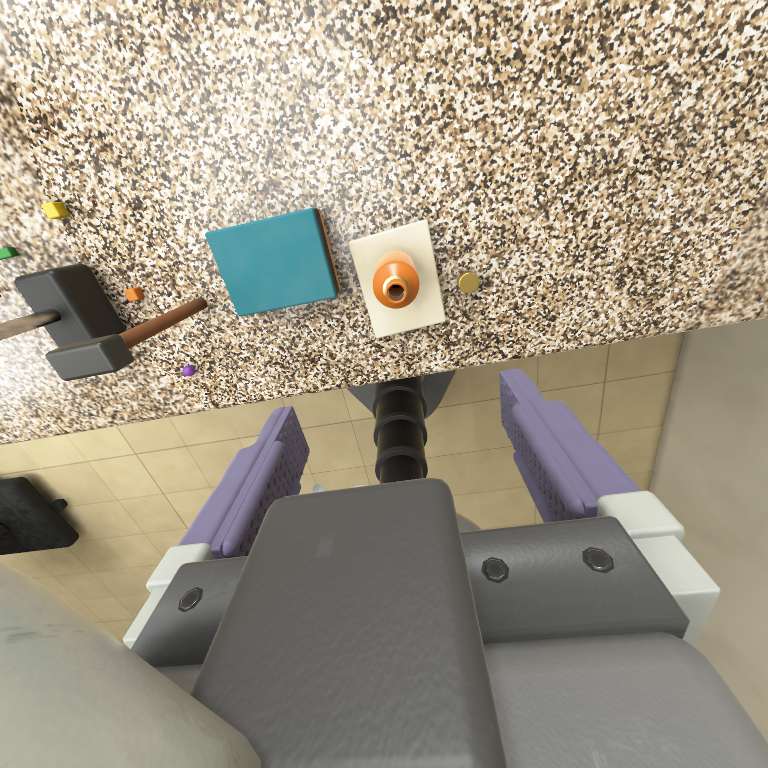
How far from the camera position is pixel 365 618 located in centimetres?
3.7

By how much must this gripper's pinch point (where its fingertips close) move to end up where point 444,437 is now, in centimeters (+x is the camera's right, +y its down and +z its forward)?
(30.2, 25.8, 153.0)

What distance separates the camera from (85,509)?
6.591 feet

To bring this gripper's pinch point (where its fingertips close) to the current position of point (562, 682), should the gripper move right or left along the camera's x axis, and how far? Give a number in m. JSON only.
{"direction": "right", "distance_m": 0.018}

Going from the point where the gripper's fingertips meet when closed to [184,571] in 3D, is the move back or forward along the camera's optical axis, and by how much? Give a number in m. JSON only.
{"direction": "back", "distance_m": 0.084}

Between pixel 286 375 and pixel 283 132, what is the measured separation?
0.303 m

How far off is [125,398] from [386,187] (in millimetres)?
512

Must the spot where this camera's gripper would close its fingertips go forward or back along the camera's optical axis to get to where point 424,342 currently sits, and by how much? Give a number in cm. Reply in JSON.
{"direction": "forward", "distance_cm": 31.9}

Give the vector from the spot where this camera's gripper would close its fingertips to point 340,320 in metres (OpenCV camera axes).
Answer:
(-0.067, -0.103, 0.307)

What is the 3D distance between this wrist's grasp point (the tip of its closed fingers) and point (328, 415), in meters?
1.518

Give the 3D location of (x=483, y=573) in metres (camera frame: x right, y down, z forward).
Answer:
(0.018, 0.035, 0.060)

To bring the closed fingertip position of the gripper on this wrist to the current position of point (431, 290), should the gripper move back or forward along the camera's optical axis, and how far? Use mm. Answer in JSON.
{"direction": "forward", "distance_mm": 274}

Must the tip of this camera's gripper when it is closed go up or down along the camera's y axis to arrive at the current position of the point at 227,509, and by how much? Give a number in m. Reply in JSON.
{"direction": "down", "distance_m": 0.025}

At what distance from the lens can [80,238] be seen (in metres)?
0.423

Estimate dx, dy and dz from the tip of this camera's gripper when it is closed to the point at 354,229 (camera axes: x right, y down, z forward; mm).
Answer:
(-43, -205, 252)

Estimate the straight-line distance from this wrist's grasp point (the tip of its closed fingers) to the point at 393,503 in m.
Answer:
0.107

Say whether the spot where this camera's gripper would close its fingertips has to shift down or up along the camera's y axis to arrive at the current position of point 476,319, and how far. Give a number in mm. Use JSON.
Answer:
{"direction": "up", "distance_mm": 103}

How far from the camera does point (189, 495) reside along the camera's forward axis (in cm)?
193.0

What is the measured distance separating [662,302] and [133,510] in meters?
2.597

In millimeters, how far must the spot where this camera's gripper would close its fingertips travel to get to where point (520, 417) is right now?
59
